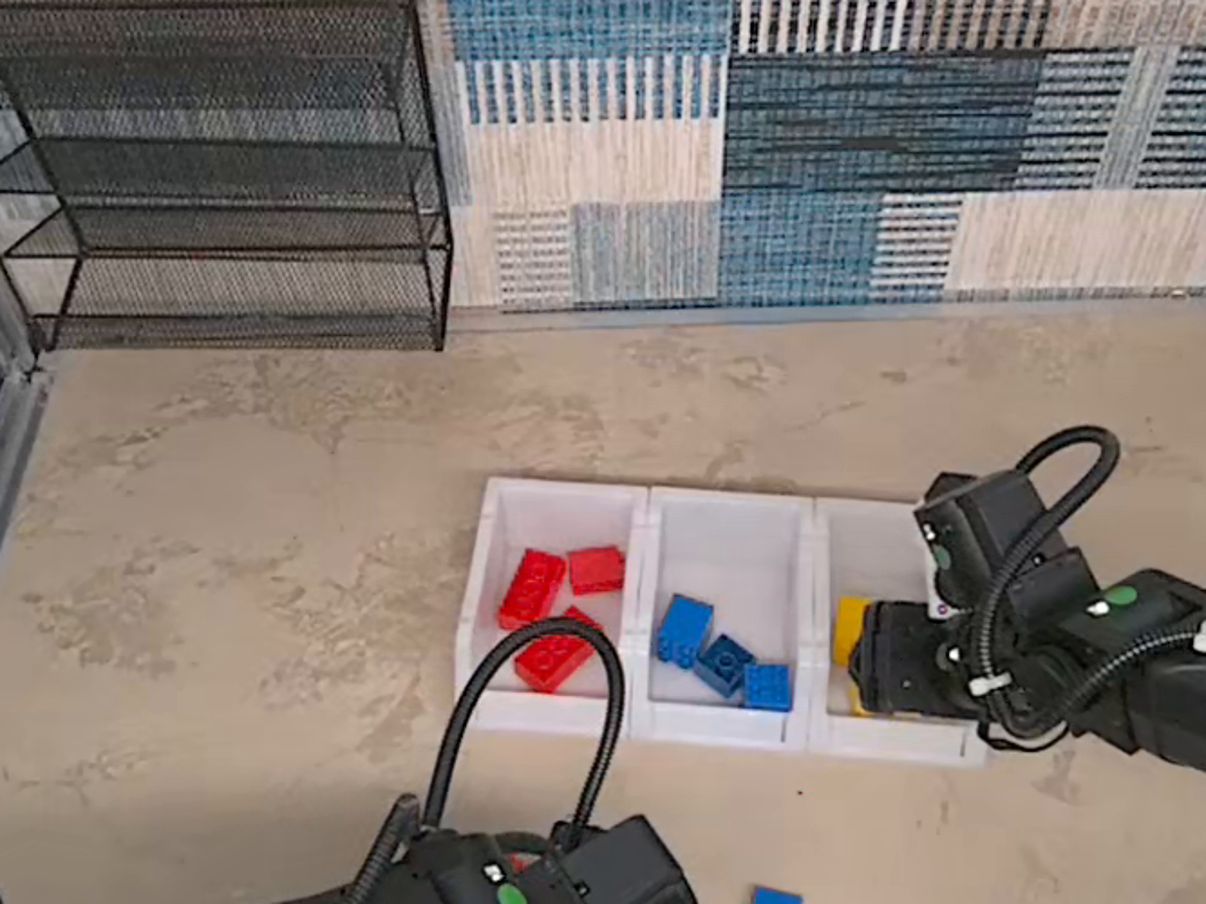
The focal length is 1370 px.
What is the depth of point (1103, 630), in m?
0.639
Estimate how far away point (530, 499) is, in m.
1.013
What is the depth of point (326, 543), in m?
1.081
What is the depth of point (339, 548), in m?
1.079
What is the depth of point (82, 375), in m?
1.208
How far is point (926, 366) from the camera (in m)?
1.191
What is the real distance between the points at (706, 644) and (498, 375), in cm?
33.3
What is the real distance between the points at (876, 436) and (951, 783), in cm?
32.8
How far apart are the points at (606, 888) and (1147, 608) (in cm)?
29.0
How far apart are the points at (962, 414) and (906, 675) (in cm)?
41.1
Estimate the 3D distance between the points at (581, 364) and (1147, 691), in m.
0.679
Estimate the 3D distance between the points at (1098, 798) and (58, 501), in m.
0.826
